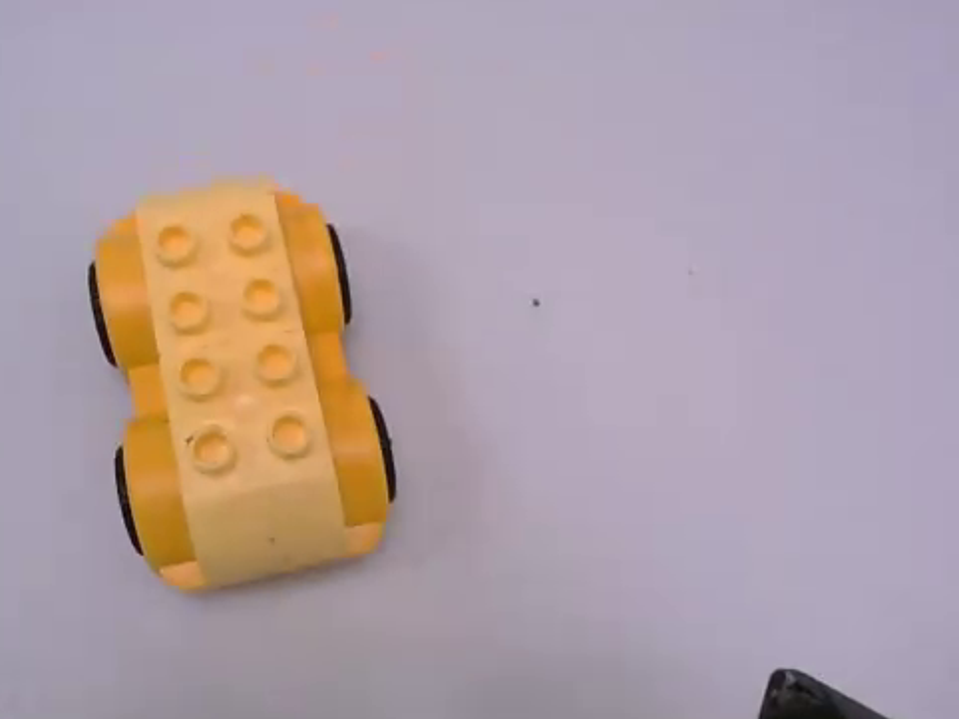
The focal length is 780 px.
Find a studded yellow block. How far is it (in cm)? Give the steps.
Position in the image: (253, 465)
Edges: (196, 190), (275, 572)
Size in the image = √((275 - 196)² + (572 - 190)²) = 390 px
Real size ≈ 8.6 cm
Distance = focal length · real size / size in the image = 780 · 8.6 / 390 = 17.2 cm
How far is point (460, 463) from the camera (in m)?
0.201
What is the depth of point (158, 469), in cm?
16.0
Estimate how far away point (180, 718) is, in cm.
17.8
